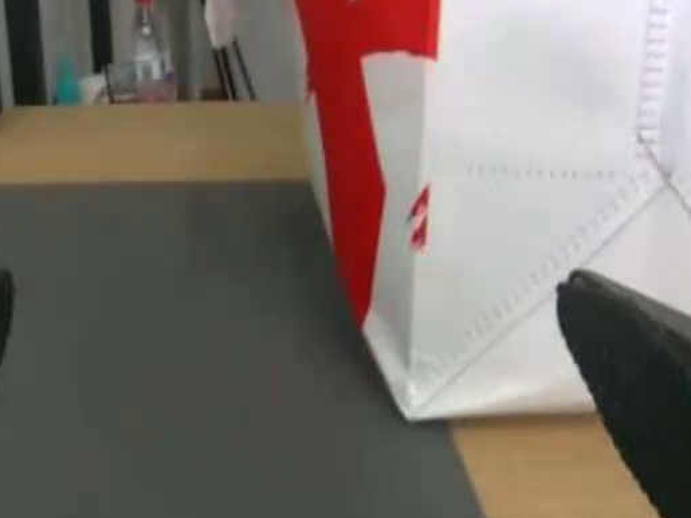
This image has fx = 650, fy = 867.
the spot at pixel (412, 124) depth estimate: 28.6 cm
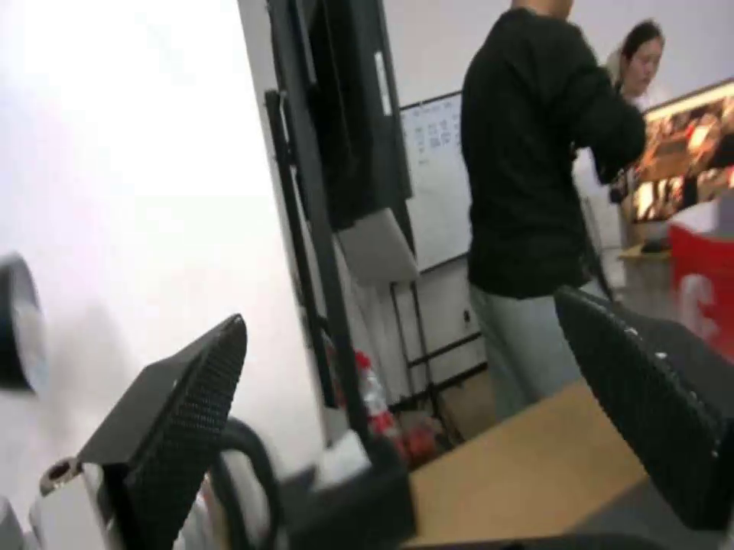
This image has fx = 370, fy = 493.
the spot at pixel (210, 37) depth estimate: 59.2 cm
